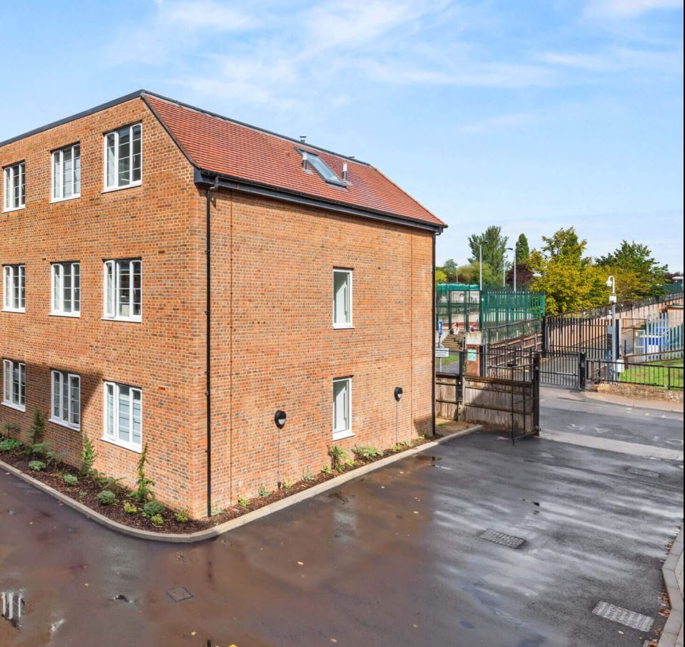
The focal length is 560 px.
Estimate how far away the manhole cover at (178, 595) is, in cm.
809.4
